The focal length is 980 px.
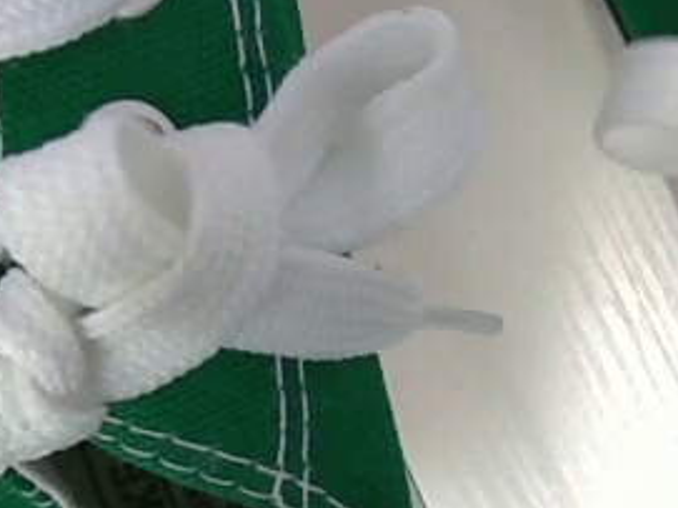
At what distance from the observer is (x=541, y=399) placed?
24.1 cm

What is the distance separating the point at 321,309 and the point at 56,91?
35mm

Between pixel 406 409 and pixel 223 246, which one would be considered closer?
pixel 223 246

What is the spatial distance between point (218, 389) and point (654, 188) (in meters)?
0.159

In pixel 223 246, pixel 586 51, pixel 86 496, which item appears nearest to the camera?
pixel 223 246

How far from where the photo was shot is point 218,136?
96mm

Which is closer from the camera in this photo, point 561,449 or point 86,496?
point 86,496

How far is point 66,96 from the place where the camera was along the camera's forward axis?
0.344ft

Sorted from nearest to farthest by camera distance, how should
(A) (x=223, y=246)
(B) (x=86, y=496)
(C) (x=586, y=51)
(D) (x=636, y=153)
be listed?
(A) (x=223, y=246) < (B) (x=86, y=496) < (D) (x=636, y=153) < (C) (x=586, y=51)

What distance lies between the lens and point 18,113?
10.3 centimetres

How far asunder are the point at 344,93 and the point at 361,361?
2.9 cm

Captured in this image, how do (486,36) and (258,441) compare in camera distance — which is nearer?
(258,441)

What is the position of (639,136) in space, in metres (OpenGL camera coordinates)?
(0.043, 0.016, -0.139)

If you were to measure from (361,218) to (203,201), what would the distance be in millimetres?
19

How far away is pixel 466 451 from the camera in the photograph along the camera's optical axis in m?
0.246

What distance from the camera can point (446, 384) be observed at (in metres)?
0.246

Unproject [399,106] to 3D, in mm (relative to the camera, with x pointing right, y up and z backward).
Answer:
(7, 15, -106)

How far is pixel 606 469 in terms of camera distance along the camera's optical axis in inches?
9.42

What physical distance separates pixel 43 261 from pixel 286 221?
0.023 meters

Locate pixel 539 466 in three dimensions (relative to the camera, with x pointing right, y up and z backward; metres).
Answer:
(0.051, -0.054, -0.243)

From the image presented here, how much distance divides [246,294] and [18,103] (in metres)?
0.031

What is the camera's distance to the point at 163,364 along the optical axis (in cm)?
9.5

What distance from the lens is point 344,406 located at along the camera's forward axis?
0.109 meters
